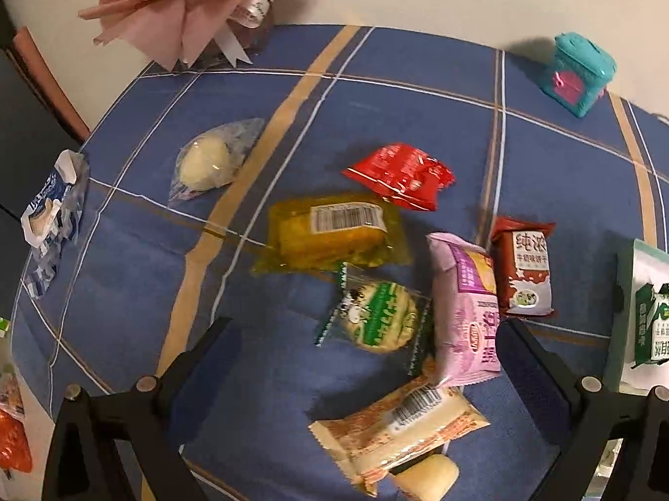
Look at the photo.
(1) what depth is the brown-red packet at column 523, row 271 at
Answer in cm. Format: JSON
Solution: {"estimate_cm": 19.6}
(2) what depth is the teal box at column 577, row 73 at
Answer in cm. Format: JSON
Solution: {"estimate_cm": 24.9}
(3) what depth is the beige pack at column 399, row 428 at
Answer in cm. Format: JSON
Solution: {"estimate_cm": 14.7}
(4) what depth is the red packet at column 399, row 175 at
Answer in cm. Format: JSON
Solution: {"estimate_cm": 20.9}
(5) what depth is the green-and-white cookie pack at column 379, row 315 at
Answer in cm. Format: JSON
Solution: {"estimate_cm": 19.4}
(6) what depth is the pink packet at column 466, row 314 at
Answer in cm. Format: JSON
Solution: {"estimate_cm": 16.8}
